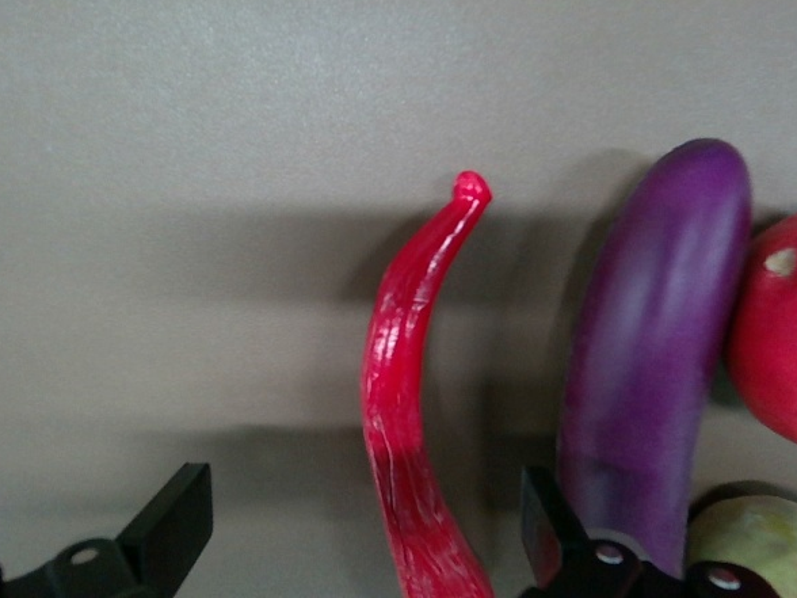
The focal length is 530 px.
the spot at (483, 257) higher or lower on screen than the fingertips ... higher
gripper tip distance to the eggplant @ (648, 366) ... 0.089m
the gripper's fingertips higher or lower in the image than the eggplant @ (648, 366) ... lower
